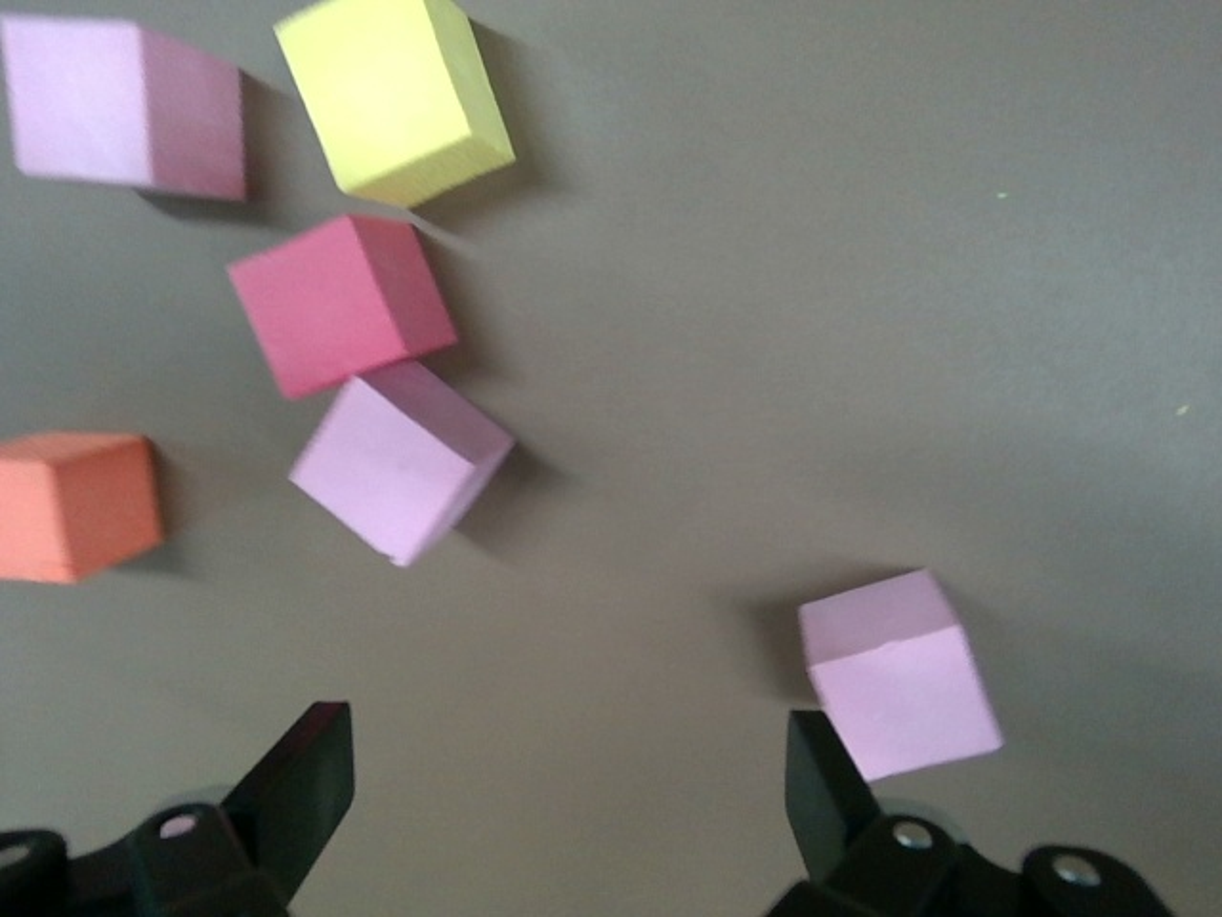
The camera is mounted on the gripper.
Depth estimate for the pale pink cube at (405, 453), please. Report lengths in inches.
12.3 inches
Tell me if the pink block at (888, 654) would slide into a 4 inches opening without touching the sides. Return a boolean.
true
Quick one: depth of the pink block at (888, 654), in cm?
29.6 centimetres
